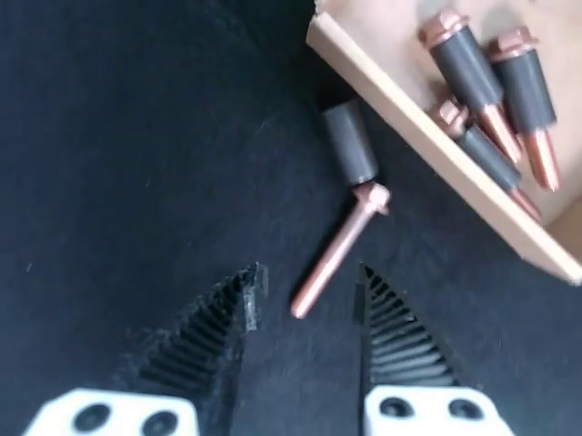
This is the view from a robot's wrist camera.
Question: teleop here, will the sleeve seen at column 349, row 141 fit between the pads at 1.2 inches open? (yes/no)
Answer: Yes

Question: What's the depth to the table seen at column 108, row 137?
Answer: 20 centimetres

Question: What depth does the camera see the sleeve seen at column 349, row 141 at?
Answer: 19 centimetres

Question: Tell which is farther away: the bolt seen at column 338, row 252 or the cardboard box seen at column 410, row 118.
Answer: The bolt

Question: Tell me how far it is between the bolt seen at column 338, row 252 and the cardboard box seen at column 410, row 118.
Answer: 8 centimetres

